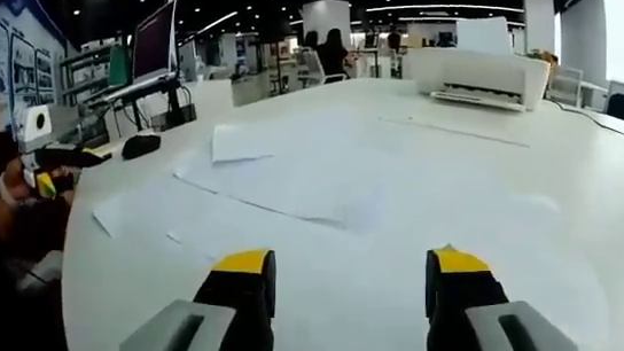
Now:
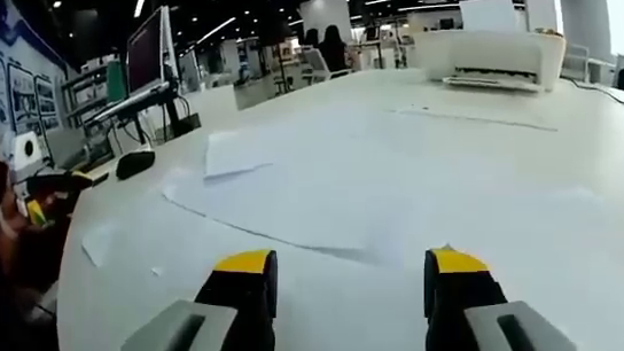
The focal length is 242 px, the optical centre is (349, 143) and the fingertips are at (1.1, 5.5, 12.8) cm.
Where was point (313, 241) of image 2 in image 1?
[309, 222]
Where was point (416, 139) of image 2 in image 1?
[400, 144]
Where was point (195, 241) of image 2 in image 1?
[209, 212]
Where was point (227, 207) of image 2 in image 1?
[236, 187]
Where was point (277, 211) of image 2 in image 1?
[280, 193]
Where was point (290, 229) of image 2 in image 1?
[291, 207]
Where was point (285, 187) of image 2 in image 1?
[286, 175]
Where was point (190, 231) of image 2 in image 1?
[203, 205]
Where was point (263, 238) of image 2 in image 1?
[269, 212]
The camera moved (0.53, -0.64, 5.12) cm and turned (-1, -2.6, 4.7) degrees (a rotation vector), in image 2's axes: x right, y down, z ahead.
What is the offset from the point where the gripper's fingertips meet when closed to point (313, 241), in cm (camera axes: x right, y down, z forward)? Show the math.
In image 1: (309, 222)
Lens distortion: too large to triangulate
Depth by eye ≈ 16.0 cm
Right of the camera ≈ -2.5 cm
Down from the camera ≈ 7.0 cm
Offset = (right, down, depth) − fingertips = (-2.5, 7.0, 16.0) − (1.1, 5.5, 12.8) = (-3.6, 1.5, 3.2) cm
If I closed now, would that point be between the fingertips? no
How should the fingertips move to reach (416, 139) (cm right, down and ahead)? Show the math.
In image 1: (400, 144)
Lens distortion: small
With the camera's turn undone = (400, 144) rotated by (1, 2.6, -4.7) degrees = (411, 135)
Disparity in x = 411 − 416 = -5 px, too small to triangulate
Depth by eye ≈ 29.9 cm
Right of the camera ≈ 8.6 cm
Down from the camera ≈ -0.5 cm
Offset = (right, down, depth) − fingertips = (8.6, -0.5, 29.9) − (1.1, 5.5, 12.8) = (7.5, -6.0, 17.1) cm
If I closed now, would that point be between the fingertips? no
